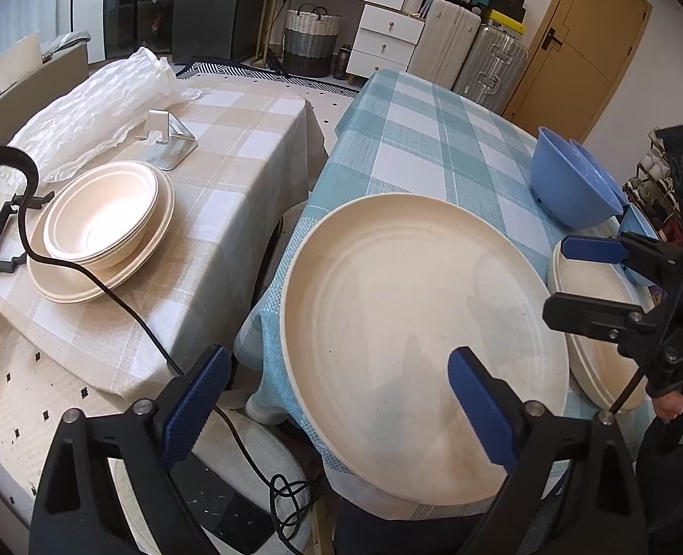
* **the surface at x=262, y=117/the surface at x=536, y=300 farther from lens:** surface at x=262, y=117
* **the surface at x=336, y=75 farther than the surface at x=219, y=432 by (cm):** 154
* **far object the surface at x=486, y=239 vs the surface at x=350, y=68:** surface at x=350, y=68
* **the surface at x=541, y=358 camera depth (cm):** 19
* **straight-line distance the surface at x=536, y=300 to the surface at x=219, y=432 (cm):** 45
